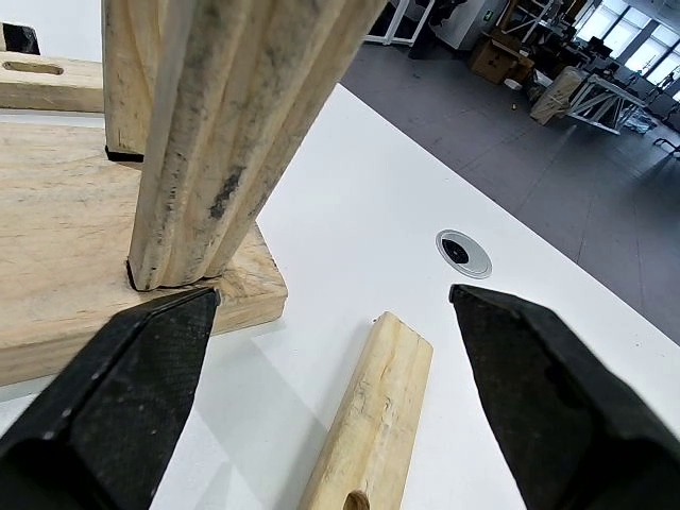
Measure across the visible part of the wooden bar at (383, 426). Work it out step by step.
Actual span ~ 3.7 cm
Edges: (339, 408), (413, 439)
Span in pixels = sqrt((413 - 339)**2 + (439 - 408)**2) = 80 px
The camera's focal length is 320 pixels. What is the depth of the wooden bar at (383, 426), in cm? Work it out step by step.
Depth = focal length * actual span / span in pixels = 320 * 3.7 / 80 = 14.8 cm
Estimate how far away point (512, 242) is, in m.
0.35
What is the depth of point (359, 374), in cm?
16.9
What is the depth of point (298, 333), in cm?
19.2
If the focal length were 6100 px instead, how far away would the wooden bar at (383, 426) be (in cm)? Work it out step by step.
Depth = focal length * actual span / span in pixels = 6100 * 3.7 / 80 = 282.1 cm
